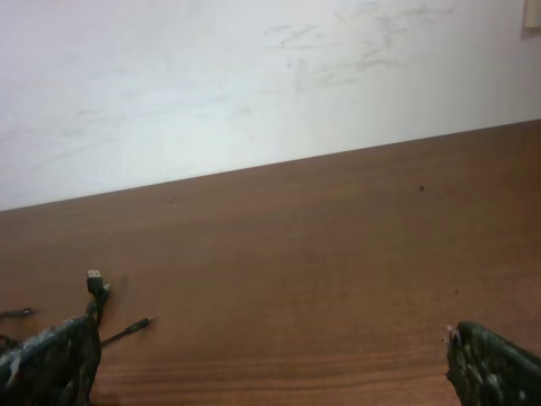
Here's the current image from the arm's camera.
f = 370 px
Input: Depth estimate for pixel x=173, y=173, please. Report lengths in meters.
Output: Roughly 0.652 m.
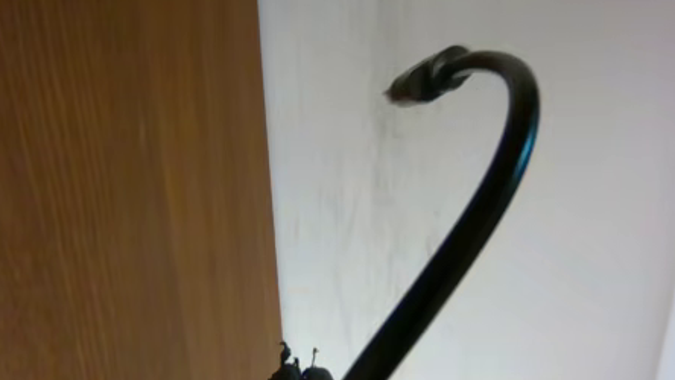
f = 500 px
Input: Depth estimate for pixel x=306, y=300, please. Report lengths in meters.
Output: Roughly 0.544 m.
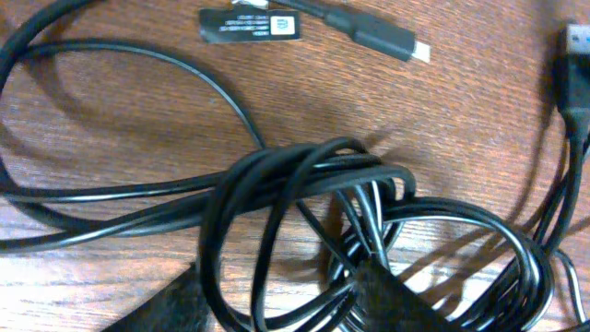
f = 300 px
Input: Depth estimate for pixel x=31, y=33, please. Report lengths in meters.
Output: Roughly 0.096 m.
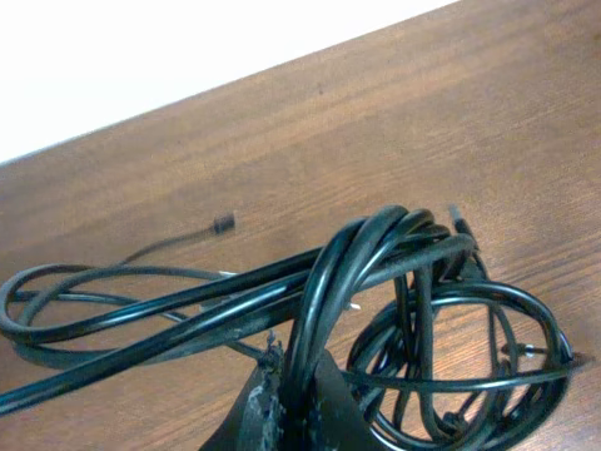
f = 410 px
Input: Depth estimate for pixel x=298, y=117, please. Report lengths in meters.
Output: Roughly 0.513 m.
